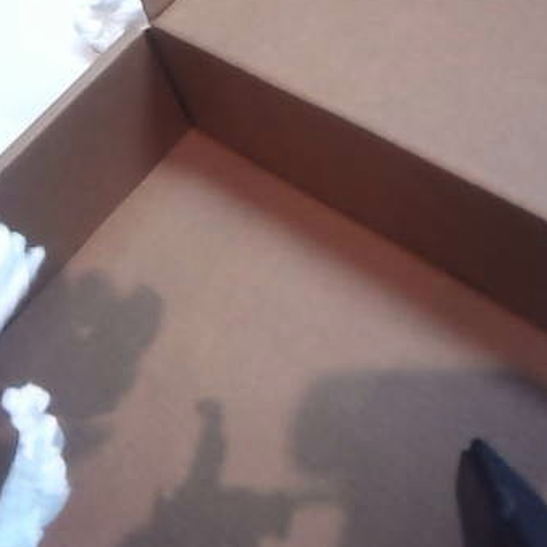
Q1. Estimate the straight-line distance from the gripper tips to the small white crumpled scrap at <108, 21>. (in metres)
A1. approximately 0.275 m

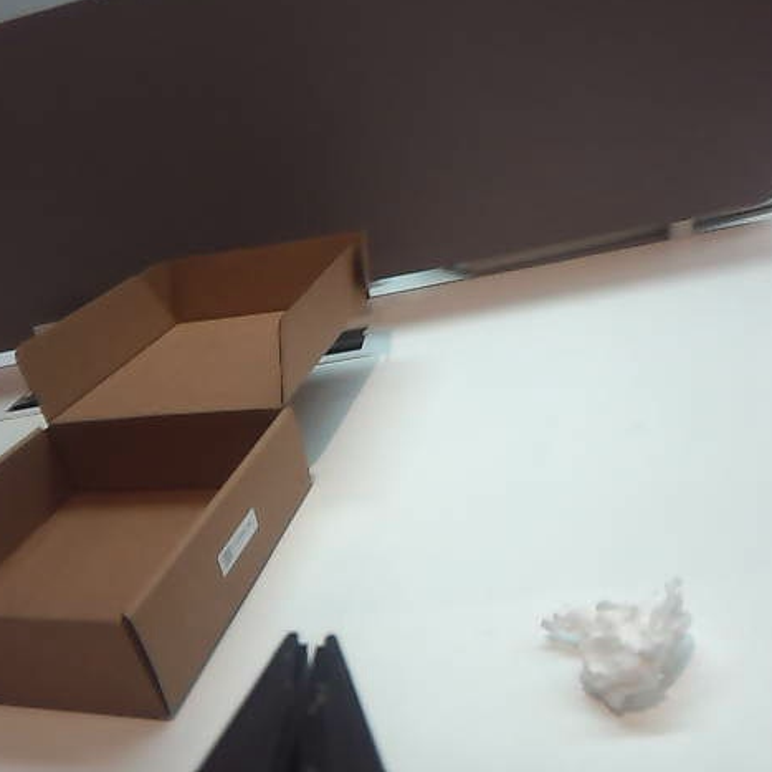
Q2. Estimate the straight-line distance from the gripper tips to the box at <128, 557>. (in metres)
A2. approximately 0.415 m

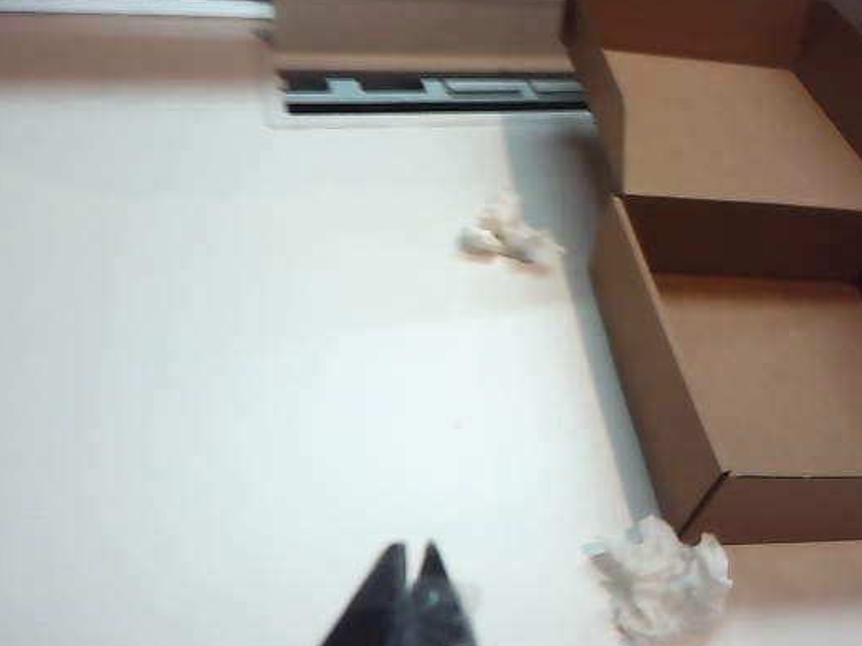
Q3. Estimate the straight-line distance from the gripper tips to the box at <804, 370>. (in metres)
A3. approximately 0.407 m

